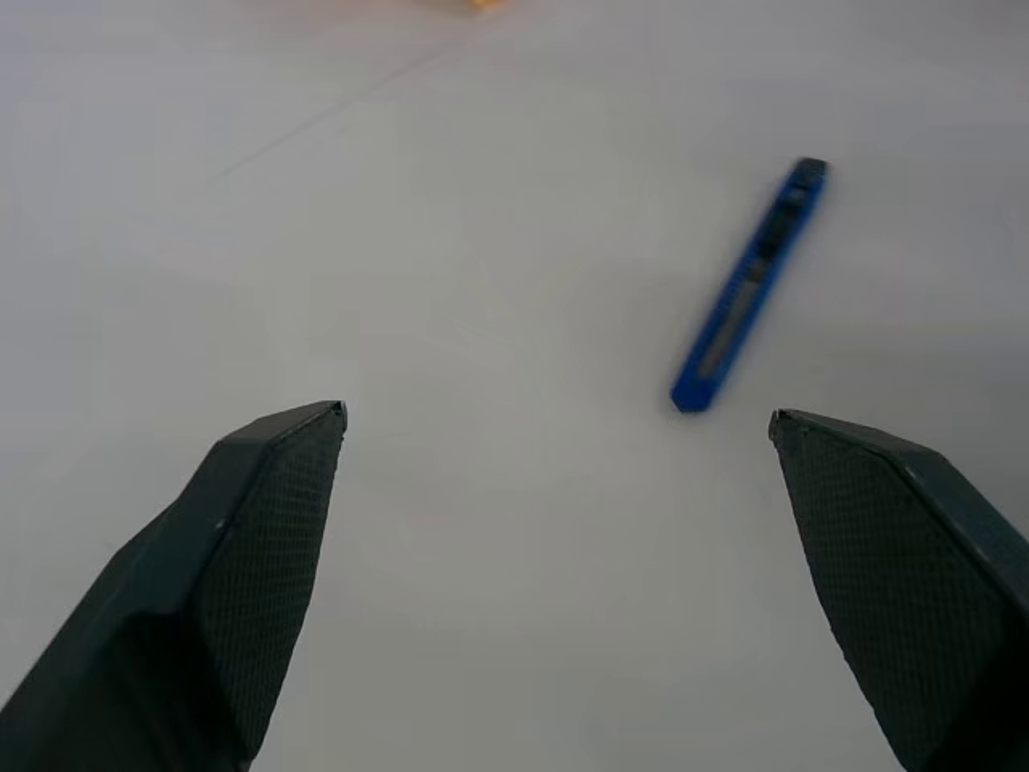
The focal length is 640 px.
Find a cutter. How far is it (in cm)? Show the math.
Position in the image: (748, 287)
Edge pixels: (731, 275), (768, 295)
Span in pixels = sqrt((768 - 731)**2 + (295 - 275)**2) = 42 px
Real span ~ 1.5 cm
Depth = focal length * real span / span in pixels = 640 * 1.5 / 42 = 22.9 cm
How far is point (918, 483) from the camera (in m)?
0.069
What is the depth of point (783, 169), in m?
0.263
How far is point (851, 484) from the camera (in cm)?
8.0
